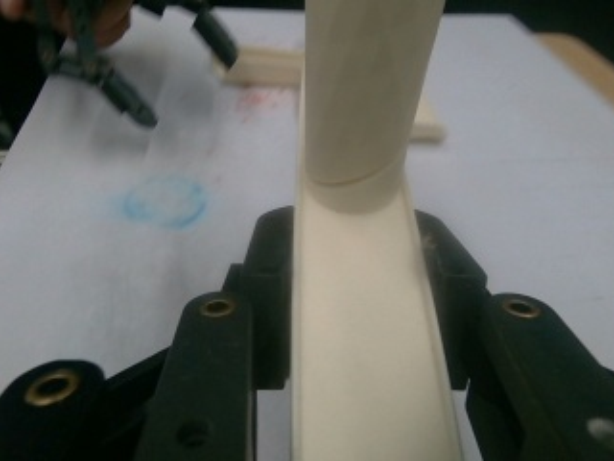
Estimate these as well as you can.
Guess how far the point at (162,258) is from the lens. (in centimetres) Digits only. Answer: 22.6
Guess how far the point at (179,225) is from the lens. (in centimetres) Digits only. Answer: 24.3
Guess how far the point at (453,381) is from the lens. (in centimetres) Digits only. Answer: 8.0
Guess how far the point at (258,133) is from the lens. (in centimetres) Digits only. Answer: 31.0
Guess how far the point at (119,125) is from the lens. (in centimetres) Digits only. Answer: 30.3
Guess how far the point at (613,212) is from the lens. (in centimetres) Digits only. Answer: 28.0
